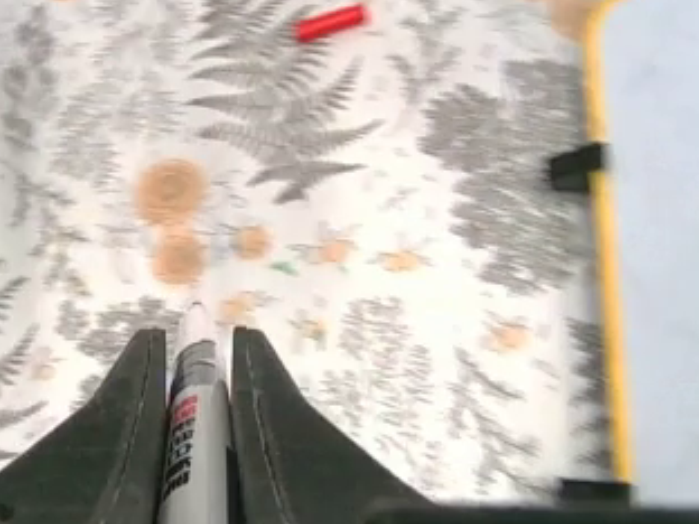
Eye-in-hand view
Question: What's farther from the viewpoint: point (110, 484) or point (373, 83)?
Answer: point (373, 83)

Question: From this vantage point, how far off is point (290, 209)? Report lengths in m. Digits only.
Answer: 0.463

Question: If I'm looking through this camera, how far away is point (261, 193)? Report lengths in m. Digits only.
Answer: 0.468

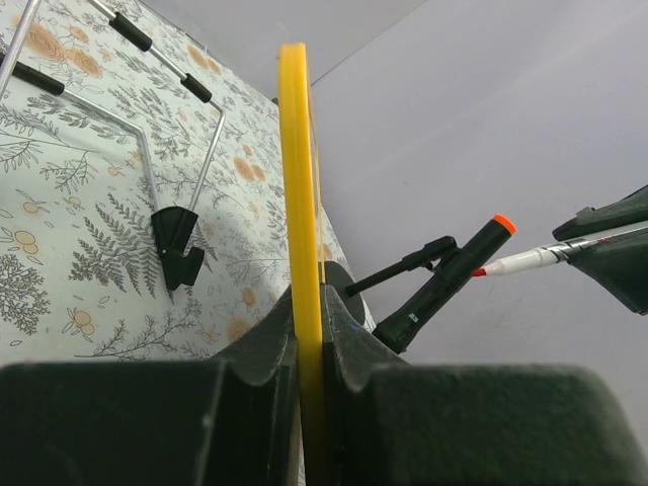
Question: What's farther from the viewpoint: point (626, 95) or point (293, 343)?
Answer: point (626, 95)

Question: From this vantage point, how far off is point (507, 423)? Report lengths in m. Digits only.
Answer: 0.030

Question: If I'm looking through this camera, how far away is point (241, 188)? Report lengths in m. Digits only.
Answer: 0.514

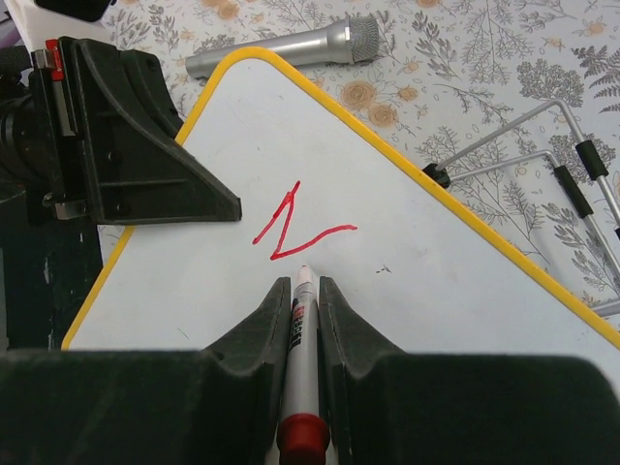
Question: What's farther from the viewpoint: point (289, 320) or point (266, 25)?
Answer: point (266, 25)

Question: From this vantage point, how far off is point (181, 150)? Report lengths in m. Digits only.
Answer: 0.212

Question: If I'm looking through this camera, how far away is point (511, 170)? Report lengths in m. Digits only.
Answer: 0.369

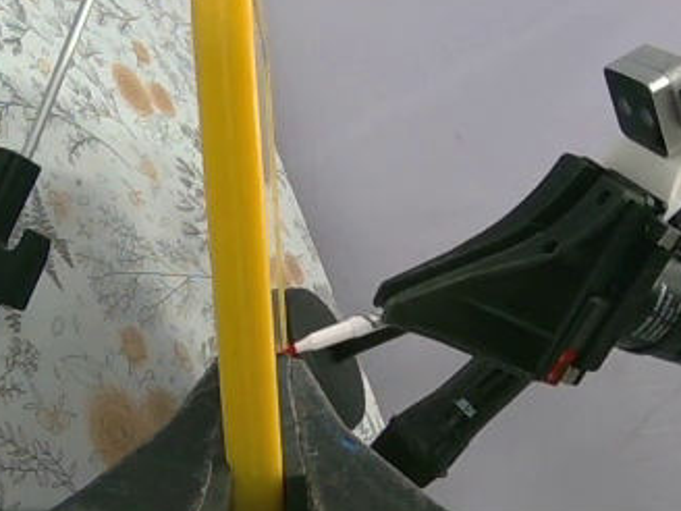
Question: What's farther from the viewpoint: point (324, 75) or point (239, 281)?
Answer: point (324, 75)

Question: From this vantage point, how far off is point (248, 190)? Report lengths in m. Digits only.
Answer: 0.088

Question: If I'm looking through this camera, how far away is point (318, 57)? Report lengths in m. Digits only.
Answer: 0.832

